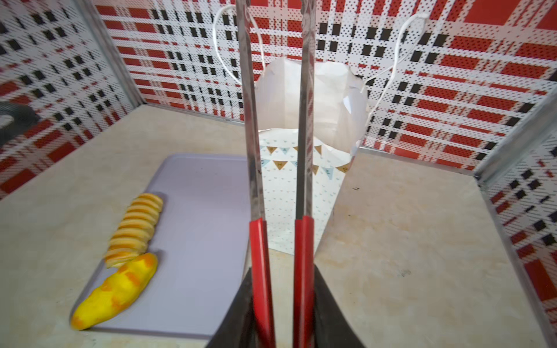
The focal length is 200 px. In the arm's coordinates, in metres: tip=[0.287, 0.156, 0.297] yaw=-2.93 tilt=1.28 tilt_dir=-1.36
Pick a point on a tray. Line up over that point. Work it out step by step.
Tray: at (198, 243)
Spot straight below the gripper: below the image
Offset right in the image ≈ -0.163 m
Offset up in the image ≈ 0.157 m
Image right, in the arm's axes = (cos(yaw), sin(yaw)) = (cos(-2.93), sin(-2.93)) = (-0.978, -0.210)
Image up, in the arm's axes = (-sin(yaw), cos(yaw)) = (0.210, -0.978)
Move = offset right × image right + offset up × image up = -0.163 × (-0.978, -0.210) + 0.157 × (0.210, -0.978) = (0.192, -0.119) m
Target = tip + move = (0.287, 0.156) + (0.192, -0.119) = (0.479, 0.037) m
Distance to move = √(0.192² + (-0.119)²) = 0.226 m
Already lined up (within 0.02 m)? 0.226 ≥ 0.02, so no
